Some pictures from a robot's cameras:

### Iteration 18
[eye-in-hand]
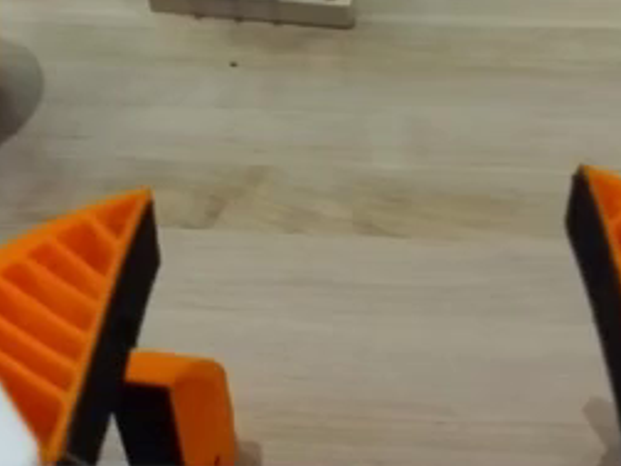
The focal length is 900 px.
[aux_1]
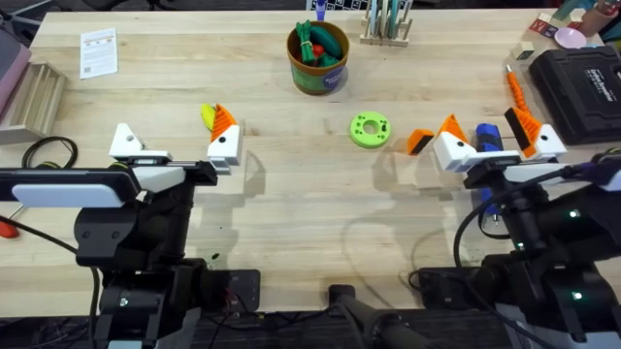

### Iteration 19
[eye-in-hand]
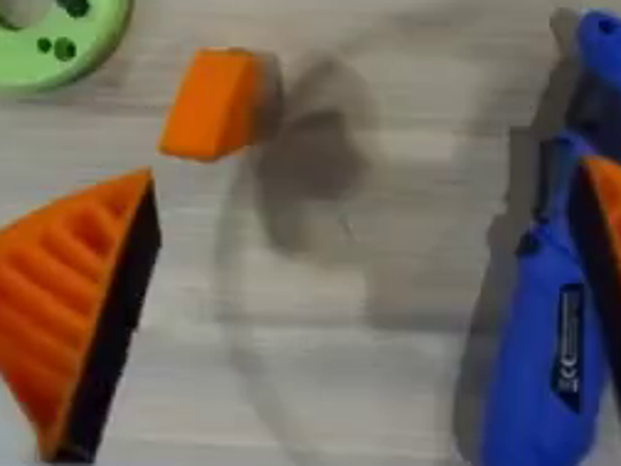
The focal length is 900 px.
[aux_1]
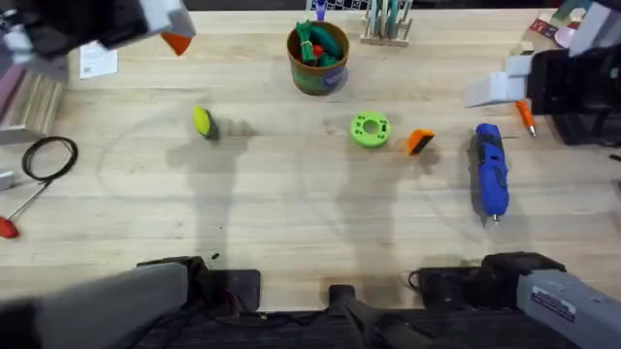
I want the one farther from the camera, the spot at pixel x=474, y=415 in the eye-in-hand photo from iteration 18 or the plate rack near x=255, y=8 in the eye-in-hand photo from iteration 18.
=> The plate rack near x=255, y=8 in the eye-in-hand photo from iteration 18, by depth.
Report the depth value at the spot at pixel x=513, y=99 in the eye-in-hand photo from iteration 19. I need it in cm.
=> The camera is 38.8 centimetres from the spot at pixel x=513, y=99 in the eye-in-hand photo from iteration 19.
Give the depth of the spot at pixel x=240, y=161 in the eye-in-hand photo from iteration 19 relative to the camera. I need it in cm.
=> Looks like 39.9 centimetres.
